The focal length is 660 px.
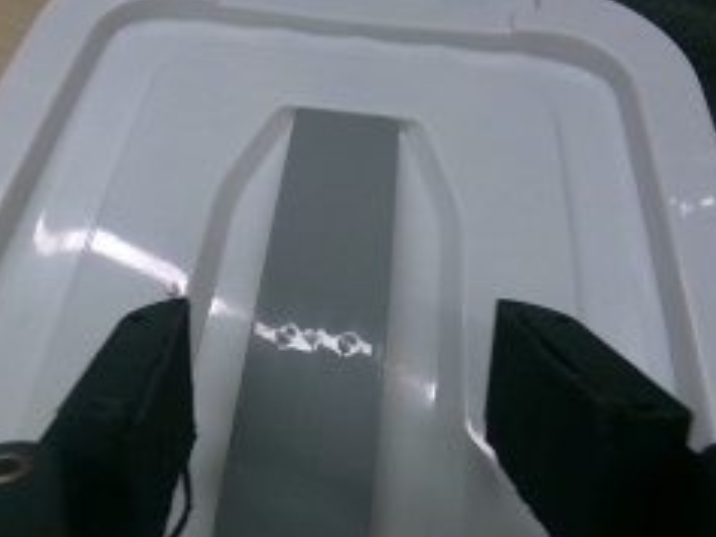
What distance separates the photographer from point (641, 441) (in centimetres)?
6.9

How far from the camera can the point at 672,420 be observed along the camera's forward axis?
68 millimetres

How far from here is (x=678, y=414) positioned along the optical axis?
68 millimetres

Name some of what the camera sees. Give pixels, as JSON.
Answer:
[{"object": "grey handle", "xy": [333, 318]}]

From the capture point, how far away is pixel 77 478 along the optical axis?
0.200 ft

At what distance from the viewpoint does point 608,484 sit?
0.070 m

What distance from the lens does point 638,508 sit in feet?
0.234

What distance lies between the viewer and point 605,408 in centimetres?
6.9

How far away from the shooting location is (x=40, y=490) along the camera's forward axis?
5.4cm

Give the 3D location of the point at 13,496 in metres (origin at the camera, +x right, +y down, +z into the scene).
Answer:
(-0.030, 0.020, 0.053)
